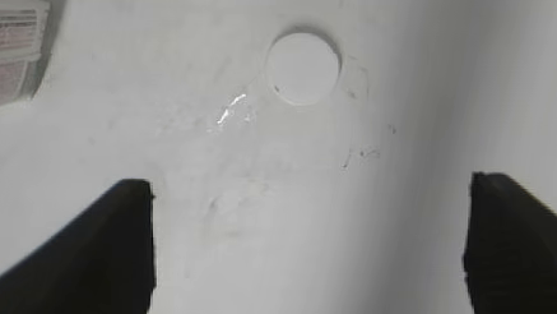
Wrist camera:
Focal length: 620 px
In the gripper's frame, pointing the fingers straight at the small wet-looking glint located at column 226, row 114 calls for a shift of 4.3 cm left and 7.7 cm down.
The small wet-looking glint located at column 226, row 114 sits 22.0 cm from the gripper's fingertips.
